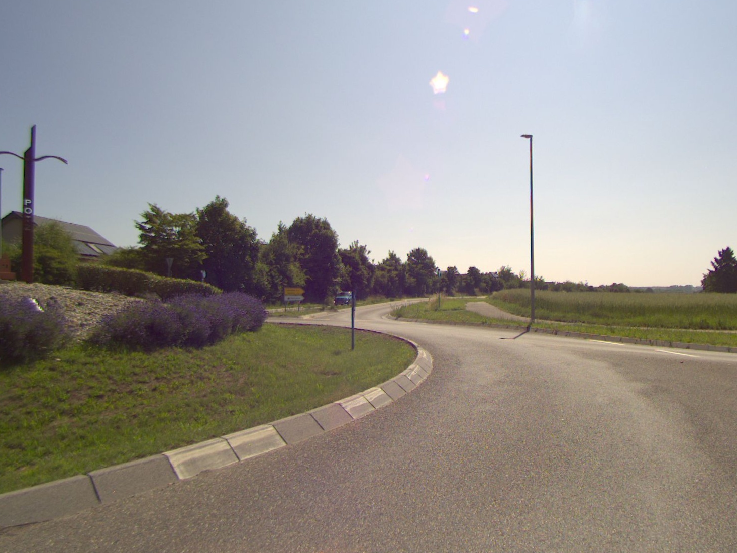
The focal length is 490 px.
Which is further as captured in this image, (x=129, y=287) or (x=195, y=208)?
(x=195, y=208)

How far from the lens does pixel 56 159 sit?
482 inches

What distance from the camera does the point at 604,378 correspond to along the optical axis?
308 inches

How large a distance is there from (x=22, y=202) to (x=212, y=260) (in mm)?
30218

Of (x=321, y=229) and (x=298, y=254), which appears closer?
(x=298, y=254)

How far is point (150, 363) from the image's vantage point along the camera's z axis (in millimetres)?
7110

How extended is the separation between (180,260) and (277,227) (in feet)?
90.9

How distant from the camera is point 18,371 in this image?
610cm

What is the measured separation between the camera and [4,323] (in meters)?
6.08

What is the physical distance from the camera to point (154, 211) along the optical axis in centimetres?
3948

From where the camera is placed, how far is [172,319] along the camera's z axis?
8.10 meters

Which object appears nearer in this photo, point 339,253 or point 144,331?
point 144,331

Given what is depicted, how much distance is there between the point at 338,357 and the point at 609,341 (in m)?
9.19

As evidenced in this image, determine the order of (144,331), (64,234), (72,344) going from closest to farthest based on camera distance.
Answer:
(72,344), (144,331), (64,234)

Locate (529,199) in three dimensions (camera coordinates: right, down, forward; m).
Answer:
(7.17, -3.31, 21.74)

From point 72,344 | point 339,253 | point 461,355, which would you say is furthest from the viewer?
point 339,253

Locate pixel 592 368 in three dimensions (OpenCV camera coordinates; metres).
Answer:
(4.13, 1.62, 8.88)

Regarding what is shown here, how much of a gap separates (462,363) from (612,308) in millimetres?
20979

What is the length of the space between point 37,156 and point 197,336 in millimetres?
7027

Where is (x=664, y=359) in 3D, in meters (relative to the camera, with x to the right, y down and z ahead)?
(6.47, 1.74, 10.46)

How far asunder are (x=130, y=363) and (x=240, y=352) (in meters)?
2.10

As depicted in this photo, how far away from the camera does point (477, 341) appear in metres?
13.7

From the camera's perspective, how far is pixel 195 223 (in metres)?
42.8
